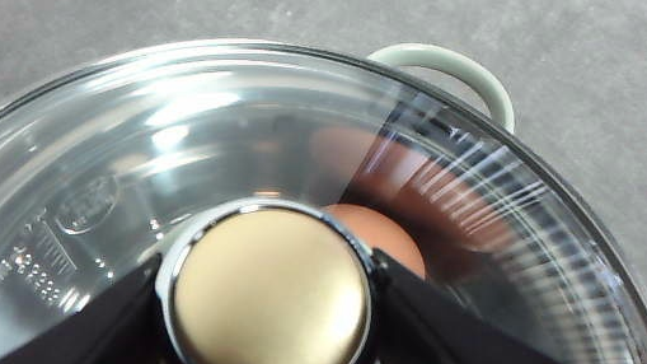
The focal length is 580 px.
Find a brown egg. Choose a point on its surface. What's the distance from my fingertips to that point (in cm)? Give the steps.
Where the fingertips would meet: pixel (267, 270), depth: about 13.3 cm
Brown egg: pixel (364, 222), depth: about 23.7 cm
Ahead = object depth - fingertip depth = 23.7 - 13.3 = 10.4 cm
Right of the fingertips: about 4.0 cm
Down from the fingertips: about 0.1 cm
Total distance = sqrt(ahead^2 + right^2 + down^2) = sqrt(10.4^2 + 4.0^2 + 0.1^2) = 11.1 cm
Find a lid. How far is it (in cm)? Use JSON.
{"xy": [42, 206], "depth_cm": 20.2}
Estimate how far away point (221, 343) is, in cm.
10.3
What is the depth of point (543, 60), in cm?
41.0
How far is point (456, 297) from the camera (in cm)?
22.9
